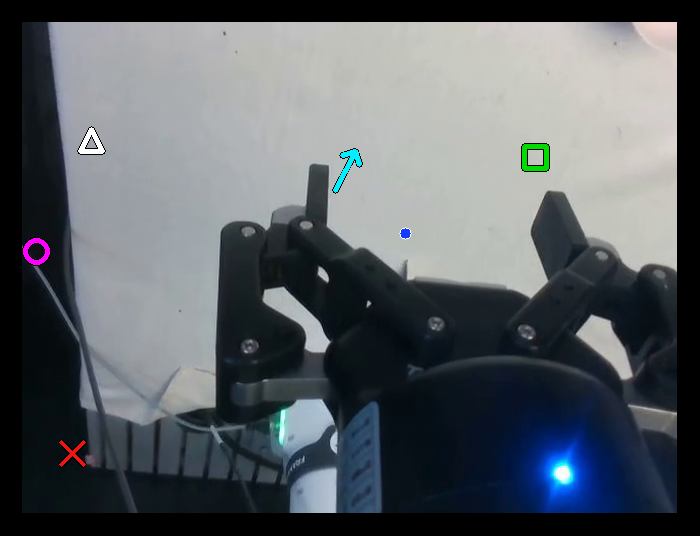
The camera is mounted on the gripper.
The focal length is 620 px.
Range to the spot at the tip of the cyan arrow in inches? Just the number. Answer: 25.1
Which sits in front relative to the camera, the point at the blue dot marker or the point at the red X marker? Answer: point at the blue dot marker
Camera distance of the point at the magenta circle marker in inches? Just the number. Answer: 28.7
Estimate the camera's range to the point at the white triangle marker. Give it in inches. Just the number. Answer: 24.5
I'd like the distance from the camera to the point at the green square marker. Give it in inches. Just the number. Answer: 25.6
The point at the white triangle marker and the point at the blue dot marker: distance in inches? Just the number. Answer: 13.5
